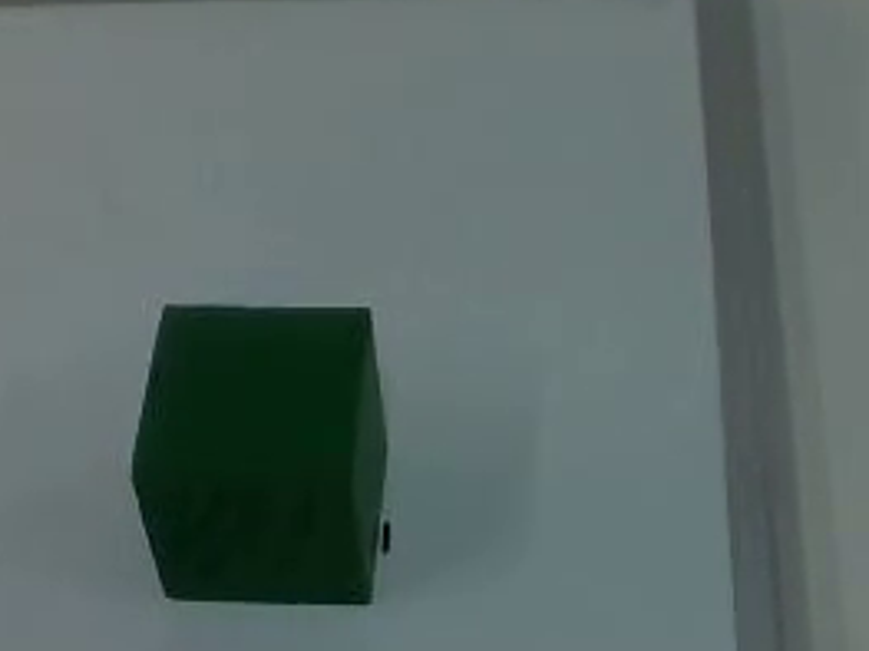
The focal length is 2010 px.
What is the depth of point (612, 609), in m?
0.46
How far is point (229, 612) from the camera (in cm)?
46.7
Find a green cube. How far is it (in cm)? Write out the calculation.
Location: (262, 451)
Edges: (259, 308), (259, 599)
Apparent size = 599 - 308 = 291 px
Physical size ≈ 6.7 cm
Depth = focal length × physical size / apparent size = 2010 × 6.7 / 291 = 46.3 cm
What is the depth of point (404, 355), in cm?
51.6
